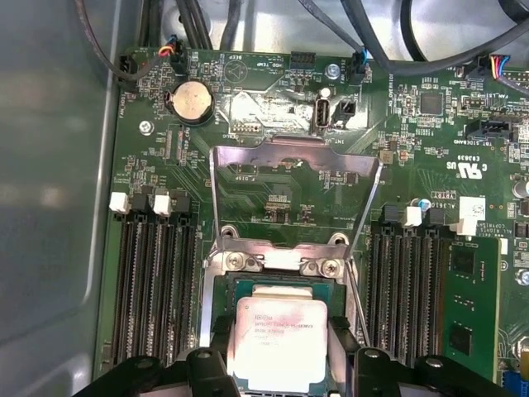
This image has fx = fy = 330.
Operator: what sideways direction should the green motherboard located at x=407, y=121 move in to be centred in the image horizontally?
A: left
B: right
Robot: A: left
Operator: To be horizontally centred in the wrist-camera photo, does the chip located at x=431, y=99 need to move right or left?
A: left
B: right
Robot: A: left
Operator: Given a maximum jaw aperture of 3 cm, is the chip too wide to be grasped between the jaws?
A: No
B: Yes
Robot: A: No
